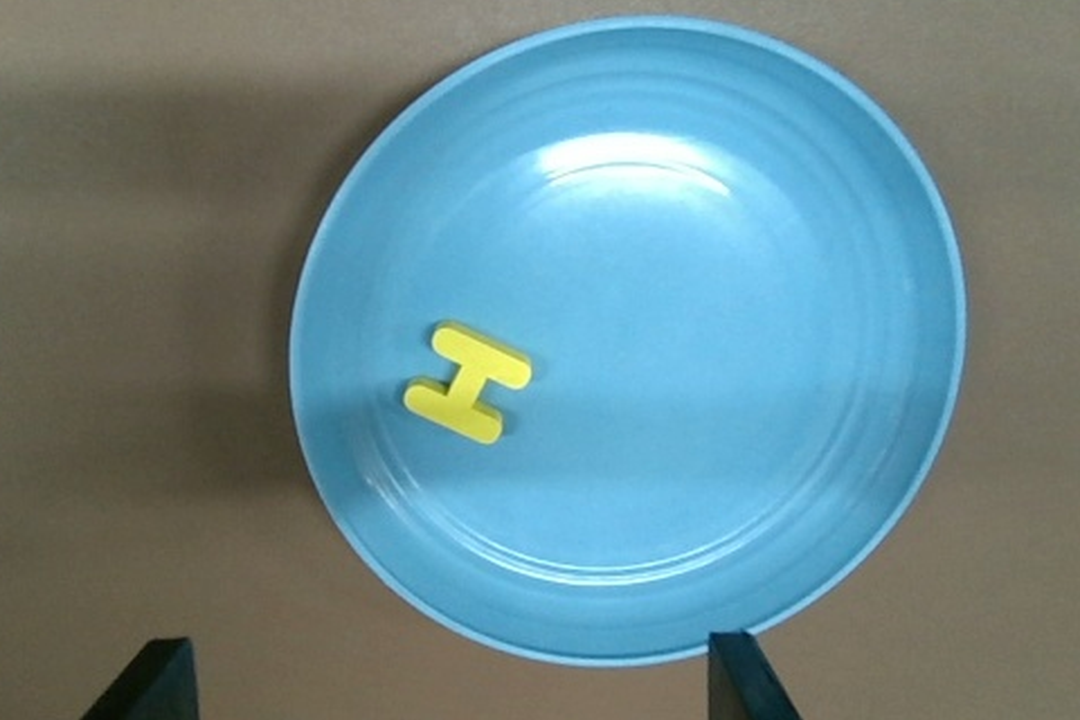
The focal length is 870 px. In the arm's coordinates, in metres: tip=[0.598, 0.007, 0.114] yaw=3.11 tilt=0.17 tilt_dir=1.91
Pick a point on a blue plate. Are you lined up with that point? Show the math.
Blue plate: at (669, 212)
Where the gripper would land: (450, 433)
Gap right in the picture ≈ 0.068 m
Gap up in the picture ≈ 0.065 m
Picture right, in the arm's axes = (cos(yaw), sin(yaw)) = (cos(3.11), sin(3.11)) = (-1.000, 0.032)
Picture up, in the arm's axes = (-sin(yaw), cos(yaw)) = (-0.032, -1.000)
Move = gap right * picture right + gap up * picture up = 0.068 * (-1.000, 0.032) + 0.065 * (-0.032, -1.000) = (-0.070, -0.063) m
Target = tip + move = (0.598, 0.007) + (-0.070, -0.063) = (0.528, -0.056) m
Distance to move = sqrt((-0.070)^2 + (-0.063)^2) = 0.094 m
Lined up (within 0.02 m)? 0.094 >= 0.02, so no
